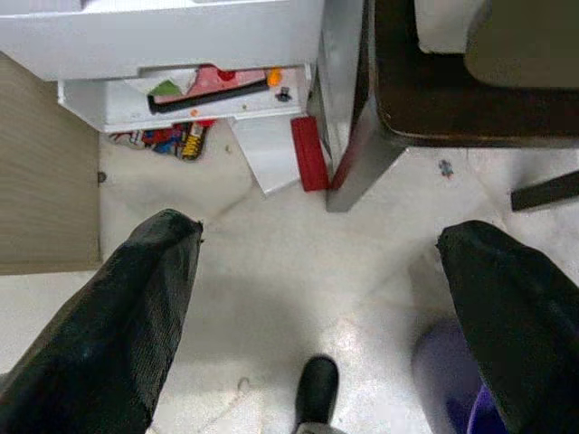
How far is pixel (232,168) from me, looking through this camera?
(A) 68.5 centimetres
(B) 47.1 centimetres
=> (A) 68.5 centimetres
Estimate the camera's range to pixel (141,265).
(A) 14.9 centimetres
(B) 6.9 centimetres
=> (B) 6.9 centimetres
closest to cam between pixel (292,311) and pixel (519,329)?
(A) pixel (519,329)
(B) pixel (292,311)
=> (A) pixel (519,329)
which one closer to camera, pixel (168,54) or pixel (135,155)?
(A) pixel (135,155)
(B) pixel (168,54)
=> (B) pixel (168,54)
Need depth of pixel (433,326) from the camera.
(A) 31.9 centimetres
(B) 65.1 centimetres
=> (B) 65.1 centimetres
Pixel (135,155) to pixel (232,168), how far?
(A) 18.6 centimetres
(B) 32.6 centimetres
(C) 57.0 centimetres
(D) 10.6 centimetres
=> (A) 18.6 centimetres
